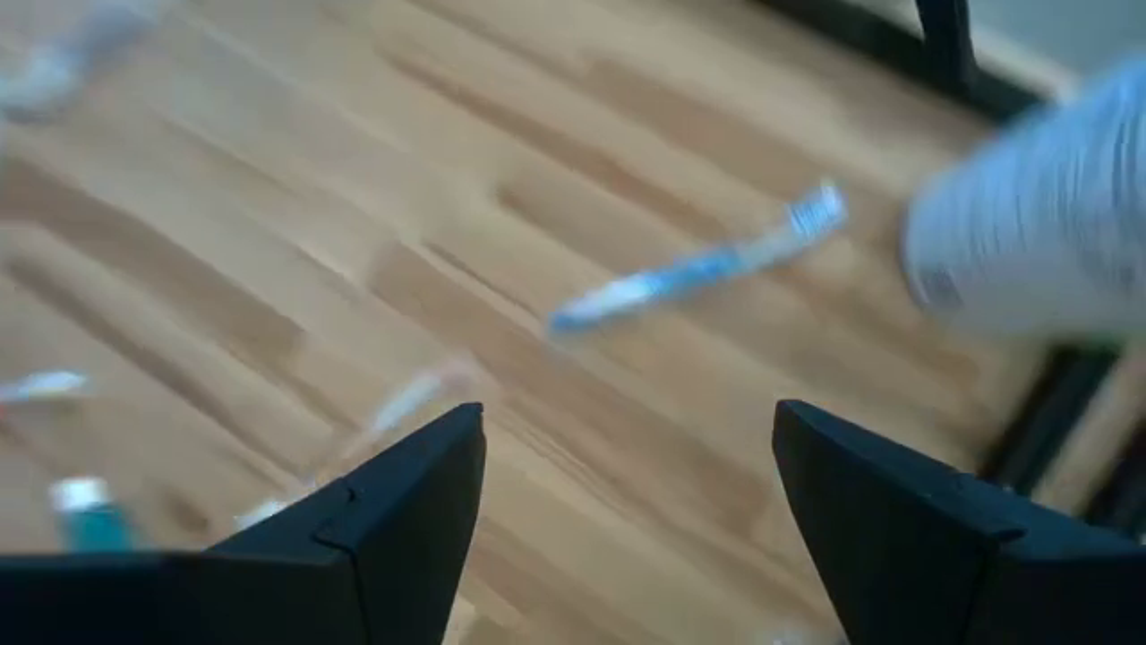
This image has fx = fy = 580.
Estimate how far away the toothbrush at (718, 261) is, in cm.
34.7
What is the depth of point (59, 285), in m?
0.413
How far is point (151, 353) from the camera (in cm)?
40.1
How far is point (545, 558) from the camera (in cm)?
35.9
